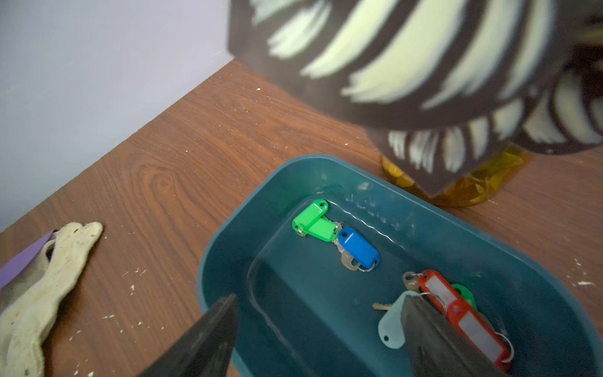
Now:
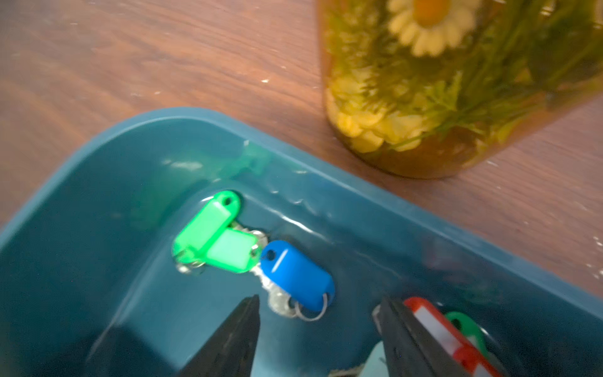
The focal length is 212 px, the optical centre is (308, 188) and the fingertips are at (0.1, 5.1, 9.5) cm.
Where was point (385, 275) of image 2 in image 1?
[412, 256]
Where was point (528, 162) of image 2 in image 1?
[523, 205]
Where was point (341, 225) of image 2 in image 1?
[388, 222]
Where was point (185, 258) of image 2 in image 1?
[298, 229]
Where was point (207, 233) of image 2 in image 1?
[310, 219]
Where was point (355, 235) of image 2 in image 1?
[395, 229]
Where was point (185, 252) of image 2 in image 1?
[298, 226]
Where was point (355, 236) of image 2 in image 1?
[395, 230]
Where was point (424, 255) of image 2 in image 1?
[439, 243]
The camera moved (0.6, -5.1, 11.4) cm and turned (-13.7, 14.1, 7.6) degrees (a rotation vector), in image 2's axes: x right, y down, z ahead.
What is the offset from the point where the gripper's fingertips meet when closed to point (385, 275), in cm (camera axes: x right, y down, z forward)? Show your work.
Match in image 1: (412, 256)
Lens distortion: small
With the camera's turn undone = (412, 256) rotated by (13.7, -14.1, -7.6) degrees = (354, 191)
Shift in y = 191 - 275 = -84 px
Pixels from centre = 191 - 188 = 3 px
Depth = (focal length · move down - pixels from centre · move ahead) / shift = (212 · (-5.1) - 3 · 11.4) / (-84) = (-1081.2 - 34.2) / (-84) = -1115.4 / (-84) = 13.3 cm
Right of the camera ≈ 4.8 cm
Down from the camera ≈ 5.0 cm
From the fingertips = (right, down, depth) - fingertips = (4.8, 5.0, 13.3) - (0.1, 5.1, 9.5) = (4.7, -0.1, 3.8) cm
Between the fingers? no
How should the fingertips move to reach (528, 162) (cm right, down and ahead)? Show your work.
Match in image 1: (523, 205)
Lens distortion: small
With the camera's turn undone = (523, 205) rotated by (13.7, -14.1, -7.6) degrees = (437, 134)
Shift in x = 437 - 528 = -91 px
Pixels from centre = 437 - 308 = 129 px
Depth = (focal length · move right - pixels from centre · move ahead) / shift = (212 · 0.6 - 129 · 11.4) / (-91) = (127.2 - 1470.6) / (-91) = -1343.4 / (-91) = 14.8 cm
Right of the camera = (x - centre x) · depth / focal length = (528 - 308) · 14.8 / 212 = 15.4 cm
Down from the camera = (y - centre y) · depth / focal length = (162 - 188) · 14.8 / 212 = -1.8 cm
From the fingertips = (right, down, depth) - fingertips = (15.4, -1.8, 14.8) - (0.1, 5.1, 9.5) = (15.3, -6.9, 5.3) cm
Between the fingers? no
